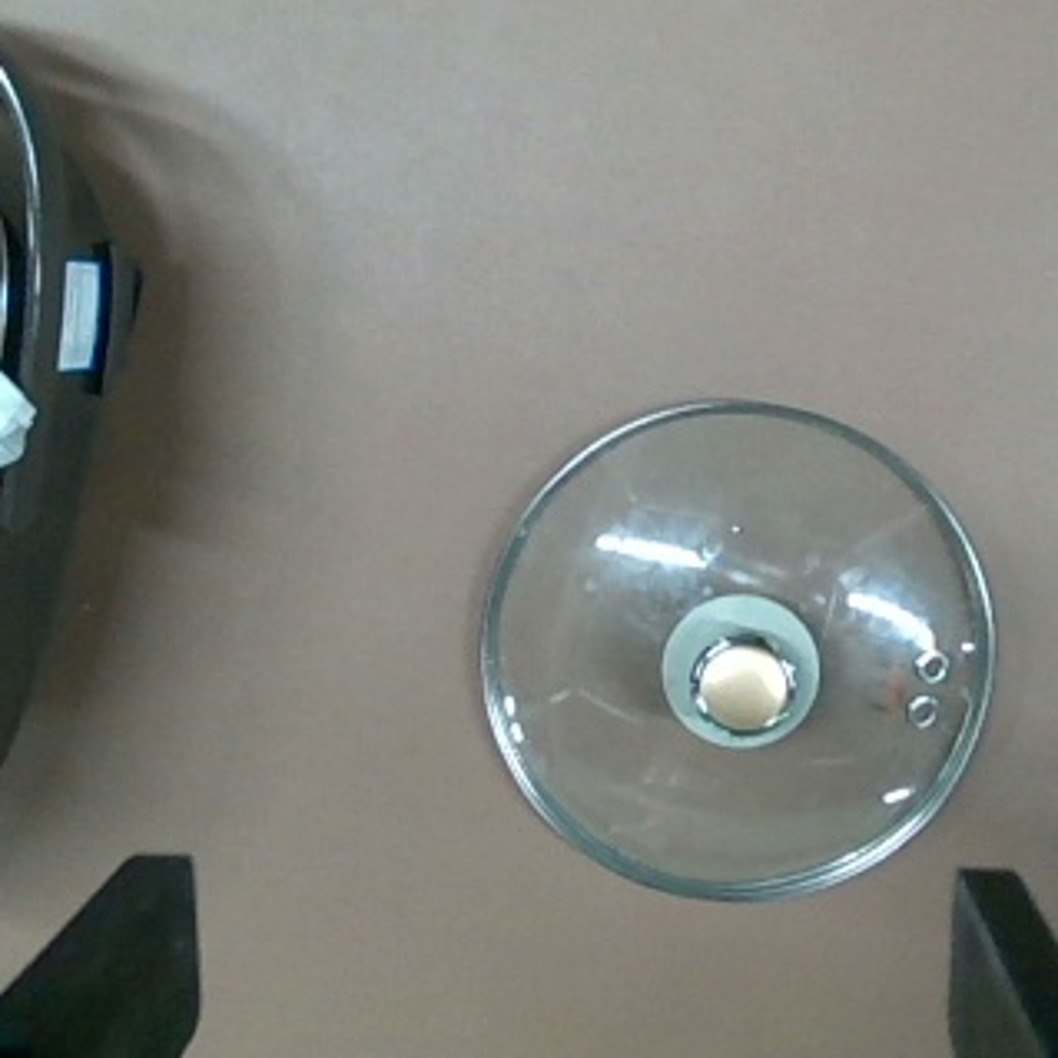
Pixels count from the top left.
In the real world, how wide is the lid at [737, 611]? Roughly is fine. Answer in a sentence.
The estimated width of the lid at [737, 611] is 9 inches.
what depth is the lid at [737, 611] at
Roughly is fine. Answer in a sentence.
The distance from the camera to the lid at [737, 611] comes out to 23 inches.
